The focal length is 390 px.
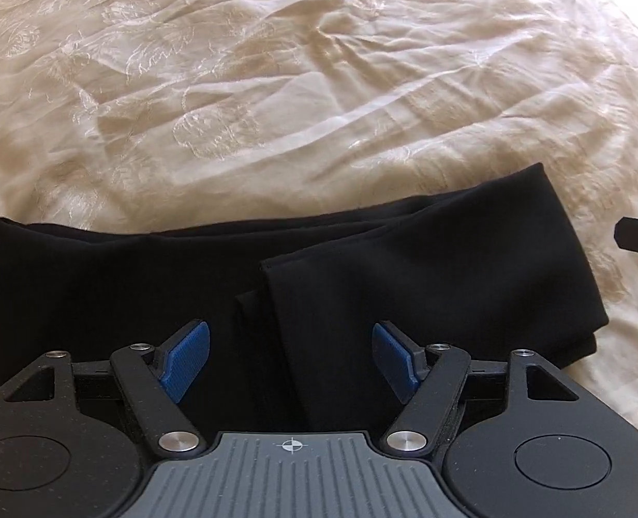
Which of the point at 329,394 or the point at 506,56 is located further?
the point at 506,56

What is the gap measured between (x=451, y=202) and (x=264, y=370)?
140mm

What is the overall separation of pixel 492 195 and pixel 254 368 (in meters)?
0.17

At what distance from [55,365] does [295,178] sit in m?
0.17

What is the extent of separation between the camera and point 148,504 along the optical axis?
0.04 meters

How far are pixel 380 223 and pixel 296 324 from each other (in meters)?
0.07

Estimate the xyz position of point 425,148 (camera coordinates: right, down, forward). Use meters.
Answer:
(0.071, -0.073, 0.241)

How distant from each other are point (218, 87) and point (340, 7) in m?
0.14

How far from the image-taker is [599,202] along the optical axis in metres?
0.24

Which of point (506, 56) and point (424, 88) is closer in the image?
point (424, 88)

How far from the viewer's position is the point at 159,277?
17.9 centimetres

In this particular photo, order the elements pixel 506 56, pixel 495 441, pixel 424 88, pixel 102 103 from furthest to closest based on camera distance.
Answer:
pixel 506 56
pixel 424 88
pixel 102 103
pixel 495 441

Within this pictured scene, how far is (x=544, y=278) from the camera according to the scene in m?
0.20

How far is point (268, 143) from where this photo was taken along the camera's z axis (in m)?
0.23

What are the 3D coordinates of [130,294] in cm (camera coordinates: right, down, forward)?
(-9.3, 1.8, 17.3)

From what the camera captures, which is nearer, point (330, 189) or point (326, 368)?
point (326, 368)

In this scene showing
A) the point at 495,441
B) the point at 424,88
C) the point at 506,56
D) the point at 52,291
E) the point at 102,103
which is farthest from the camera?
the point at 506,56

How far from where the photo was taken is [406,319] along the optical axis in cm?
18.8

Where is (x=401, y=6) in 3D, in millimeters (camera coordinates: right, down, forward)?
(84, -241, 306)

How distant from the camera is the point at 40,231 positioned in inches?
7.10

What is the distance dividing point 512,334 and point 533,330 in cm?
1.5

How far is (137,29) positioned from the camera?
0.25 m

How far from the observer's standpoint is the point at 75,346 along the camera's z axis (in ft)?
0.52
